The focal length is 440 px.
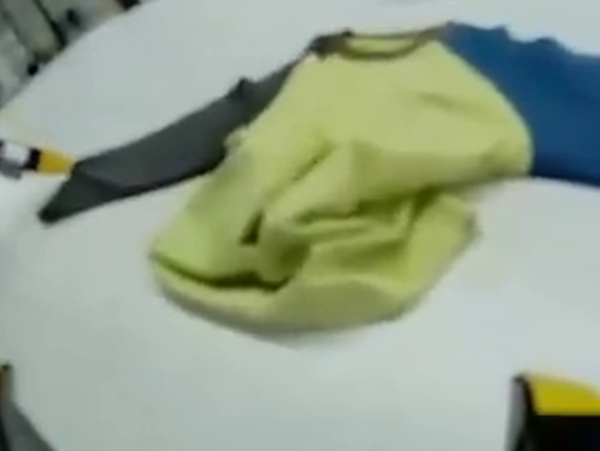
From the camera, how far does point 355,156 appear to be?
0.243 m

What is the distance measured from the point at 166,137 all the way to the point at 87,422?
334 millimetres

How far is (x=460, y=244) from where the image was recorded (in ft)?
0.771

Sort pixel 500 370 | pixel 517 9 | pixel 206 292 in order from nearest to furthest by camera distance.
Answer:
pixel 500 370 < pixel 206 292 < pixel 517 9

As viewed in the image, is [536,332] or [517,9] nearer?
[536,332]

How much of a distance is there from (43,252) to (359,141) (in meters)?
0.372

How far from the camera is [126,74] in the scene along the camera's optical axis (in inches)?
30.84

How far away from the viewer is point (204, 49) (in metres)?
0.676

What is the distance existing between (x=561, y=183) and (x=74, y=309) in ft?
1.226

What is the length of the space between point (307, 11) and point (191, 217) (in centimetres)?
44.6

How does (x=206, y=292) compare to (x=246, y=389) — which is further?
(x=206, y=292)

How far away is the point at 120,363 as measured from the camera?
27.5 cm

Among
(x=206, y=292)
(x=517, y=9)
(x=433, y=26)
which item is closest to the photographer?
(x=206, y=292)

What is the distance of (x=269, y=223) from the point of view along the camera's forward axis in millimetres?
232

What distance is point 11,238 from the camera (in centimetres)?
49.3

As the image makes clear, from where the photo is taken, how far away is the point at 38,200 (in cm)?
53.4

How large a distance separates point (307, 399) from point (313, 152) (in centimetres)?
14.4

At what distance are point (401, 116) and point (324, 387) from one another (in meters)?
0.208

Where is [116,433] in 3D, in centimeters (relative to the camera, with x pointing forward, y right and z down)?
(23.5, -10.8, 13.3)

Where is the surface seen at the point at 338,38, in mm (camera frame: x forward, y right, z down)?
(457, 47, -205)

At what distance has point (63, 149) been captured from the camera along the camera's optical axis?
0.638 metres

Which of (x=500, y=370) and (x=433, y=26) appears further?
(x=433, y=26)

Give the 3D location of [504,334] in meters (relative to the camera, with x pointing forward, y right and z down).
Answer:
(0.191, 0.098, 0.054)
